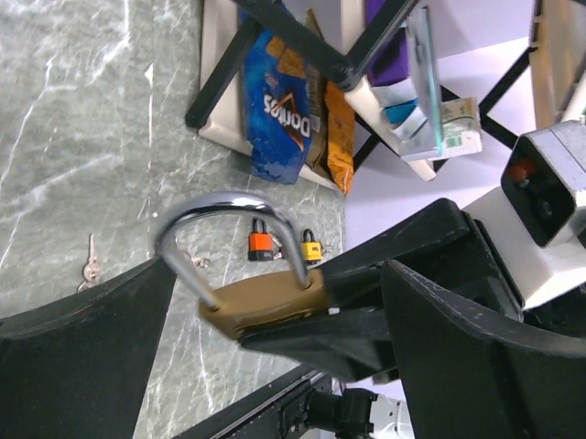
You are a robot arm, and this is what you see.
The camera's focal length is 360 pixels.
Q1. If the jaws kept going straight ahead, would they pass within 0.6 inches of the brass padlock at (271, 297)?
[A] No
[B] Yes
A1. [A]

